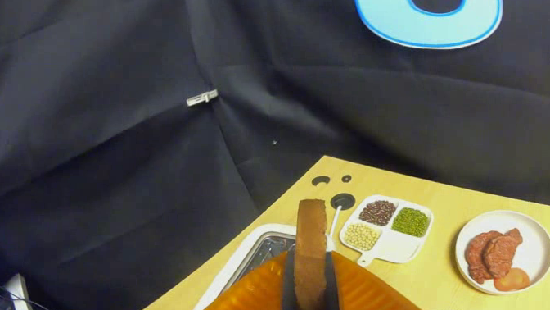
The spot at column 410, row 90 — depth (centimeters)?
50.5 cm
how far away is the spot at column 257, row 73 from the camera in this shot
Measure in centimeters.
76.0 cm
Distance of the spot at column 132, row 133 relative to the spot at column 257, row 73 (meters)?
0.407 m
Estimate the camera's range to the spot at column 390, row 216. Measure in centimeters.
47.7 cm
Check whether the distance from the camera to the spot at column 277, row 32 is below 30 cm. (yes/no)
No
